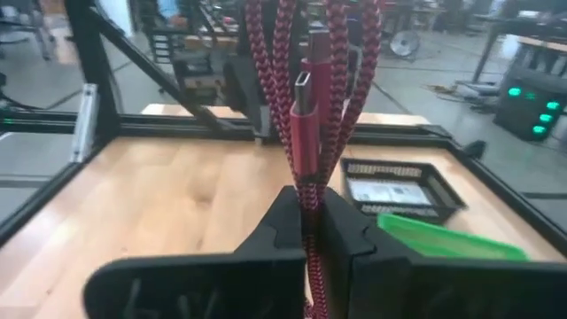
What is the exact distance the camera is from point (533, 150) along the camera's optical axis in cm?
263.5

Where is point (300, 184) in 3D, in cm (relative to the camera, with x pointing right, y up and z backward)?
(0.5, -0.8, -8.7)

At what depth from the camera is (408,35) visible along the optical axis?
15.802 feet

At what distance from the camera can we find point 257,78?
0.901 feet

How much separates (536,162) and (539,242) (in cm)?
269.3

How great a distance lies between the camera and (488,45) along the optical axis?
3609mm

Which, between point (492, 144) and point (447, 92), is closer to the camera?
point (492, 144)

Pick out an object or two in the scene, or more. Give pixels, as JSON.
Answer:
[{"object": "bundled red cord", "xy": [310, 81]}, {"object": "looped red cord", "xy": [307, 190]}]

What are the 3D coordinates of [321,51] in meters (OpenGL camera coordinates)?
(0.010, 0.028, -0.075)

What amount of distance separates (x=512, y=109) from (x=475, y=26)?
210.9 centimetres

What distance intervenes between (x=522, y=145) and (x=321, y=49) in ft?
11.356

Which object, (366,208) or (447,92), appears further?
(447,92)

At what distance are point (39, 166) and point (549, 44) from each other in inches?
178.55

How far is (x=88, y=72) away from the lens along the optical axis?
0.523 metres

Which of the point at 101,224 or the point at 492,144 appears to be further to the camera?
the point at 492,144

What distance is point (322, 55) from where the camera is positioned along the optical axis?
7.5 cm

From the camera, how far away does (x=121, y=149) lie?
0.547m

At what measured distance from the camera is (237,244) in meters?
0.365
